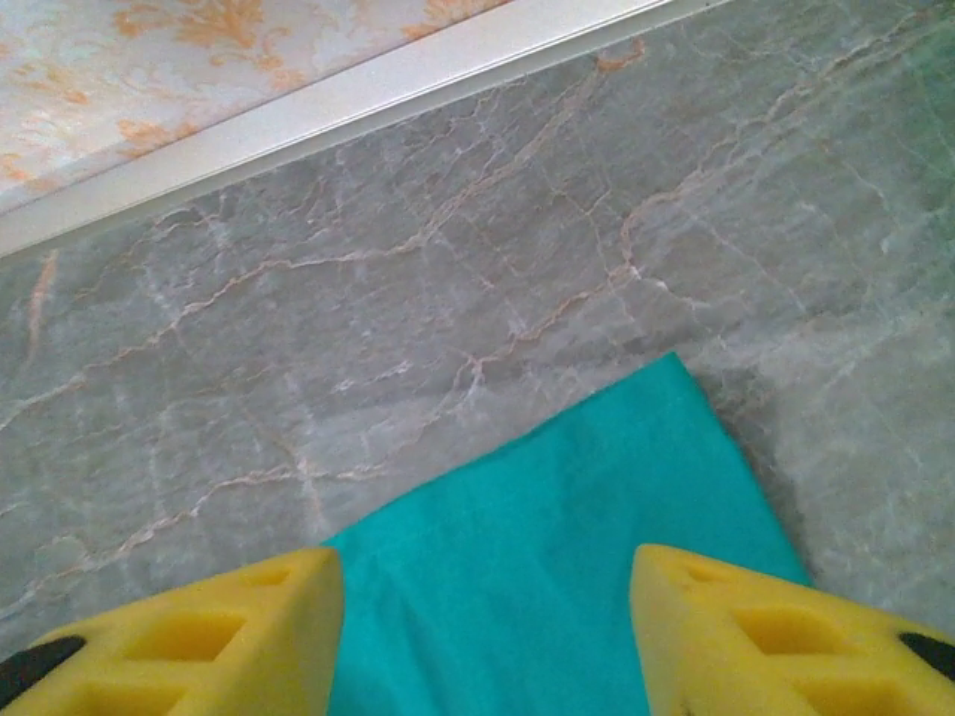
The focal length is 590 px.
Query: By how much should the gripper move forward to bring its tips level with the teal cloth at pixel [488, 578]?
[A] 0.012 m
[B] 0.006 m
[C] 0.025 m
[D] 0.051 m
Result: [D]
